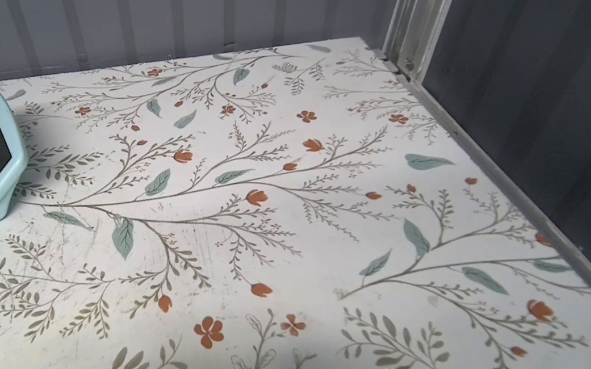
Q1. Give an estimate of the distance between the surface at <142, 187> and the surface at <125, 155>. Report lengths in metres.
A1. About 0.043 m

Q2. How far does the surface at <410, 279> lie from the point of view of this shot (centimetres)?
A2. About 25.0 cm

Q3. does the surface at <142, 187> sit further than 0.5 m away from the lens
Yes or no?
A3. No

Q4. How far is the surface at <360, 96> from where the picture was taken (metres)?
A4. About 0.397 m

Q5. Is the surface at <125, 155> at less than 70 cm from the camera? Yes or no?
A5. Yes

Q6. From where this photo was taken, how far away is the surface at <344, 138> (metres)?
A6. About 0.346 m

